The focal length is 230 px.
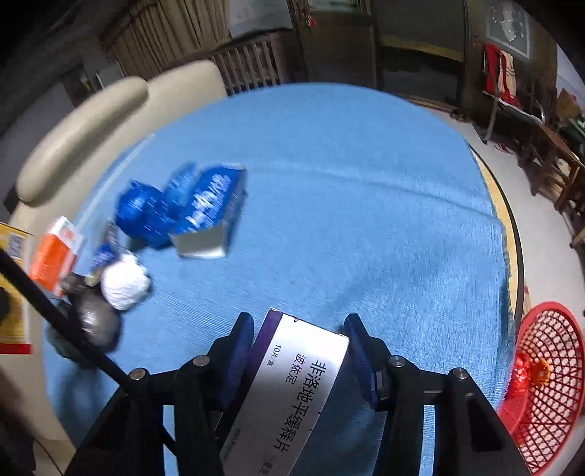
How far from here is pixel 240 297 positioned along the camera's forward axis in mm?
165

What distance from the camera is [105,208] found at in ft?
1.014

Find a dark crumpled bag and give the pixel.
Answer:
(95, 319)

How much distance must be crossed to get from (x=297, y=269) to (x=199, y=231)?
84 mm

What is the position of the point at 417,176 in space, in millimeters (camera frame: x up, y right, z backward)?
(87, 131, -205)

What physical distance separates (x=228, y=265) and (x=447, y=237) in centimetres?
18.8

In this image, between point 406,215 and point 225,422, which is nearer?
point 225,422

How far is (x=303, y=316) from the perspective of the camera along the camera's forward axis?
14.9 cm

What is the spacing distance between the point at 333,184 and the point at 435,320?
0.156m

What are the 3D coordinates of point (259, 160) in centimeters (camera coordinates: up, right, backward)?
(12.2, -4.6, -26.4)

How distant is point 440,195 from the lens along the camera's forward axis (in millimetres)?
185

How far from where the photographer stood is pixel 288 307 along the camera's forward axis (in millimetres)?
154

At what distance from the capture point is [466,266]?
14.1 centimetres

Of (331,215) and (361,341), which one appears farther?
(331,215)

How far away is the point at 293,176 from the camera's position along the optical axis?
0.764 ft

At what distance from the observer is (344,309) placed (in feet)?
0.479

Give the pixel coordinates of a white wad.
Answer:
(124,282)

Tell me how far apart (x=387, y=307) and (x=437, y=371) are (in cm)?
5.7

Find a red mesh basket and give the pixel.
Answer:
(541, 385)

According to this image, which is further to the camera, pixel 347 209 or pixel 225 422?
pixel 347 209
